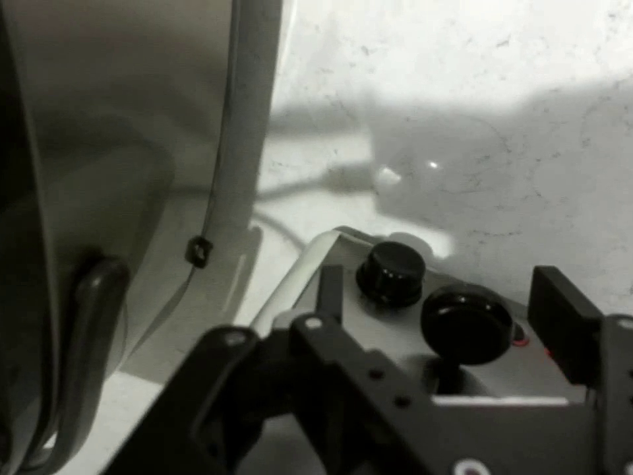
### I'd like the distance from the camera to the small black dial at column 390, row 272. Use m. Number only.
0.194

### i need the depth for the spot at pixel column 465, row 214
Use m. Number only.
0.235

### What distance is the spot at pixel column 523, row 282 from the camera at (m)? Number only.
0.242

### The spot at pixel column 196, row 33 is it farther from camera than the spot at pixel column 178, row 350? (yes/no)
no

